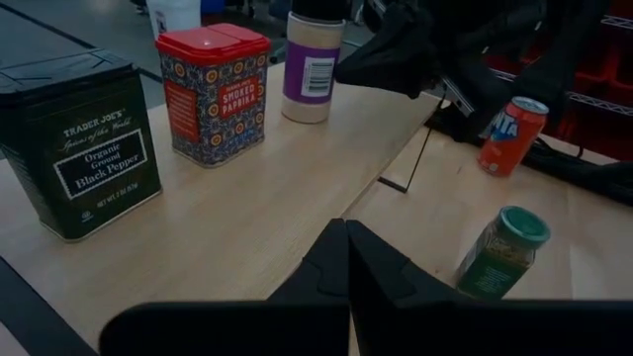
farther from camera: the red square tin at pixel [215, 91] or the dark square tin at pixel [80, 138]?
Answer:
Probably the red square tin.
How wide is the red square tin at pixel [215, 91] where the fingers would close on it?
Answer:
Best guess: 69 mm.
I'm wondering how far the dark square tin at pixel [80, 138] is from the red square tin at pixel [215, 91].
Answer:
The distance is about 79 mm.
